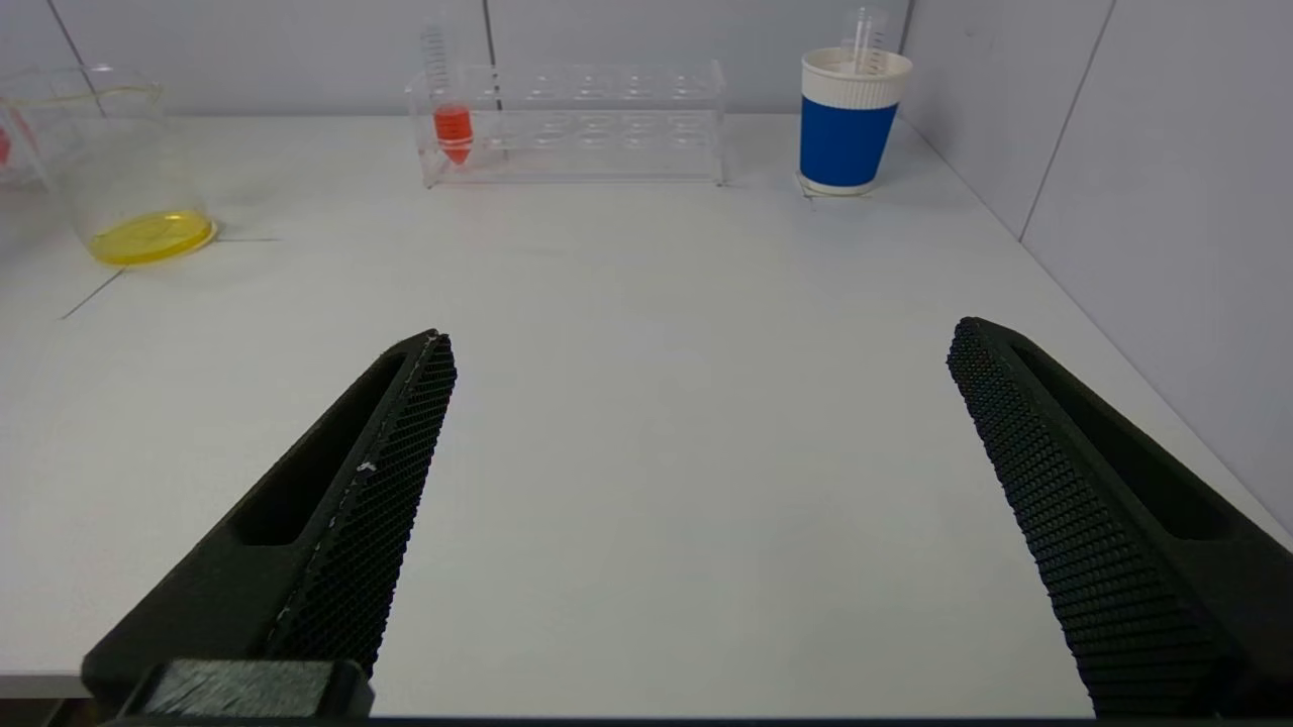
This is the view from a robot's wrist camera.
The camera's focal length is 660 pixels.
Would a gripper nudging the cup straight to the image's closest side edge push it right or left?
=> right
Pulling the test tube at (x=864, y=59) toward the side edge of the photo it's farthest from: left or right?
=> left
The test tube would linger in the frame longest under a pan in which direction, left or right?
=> right
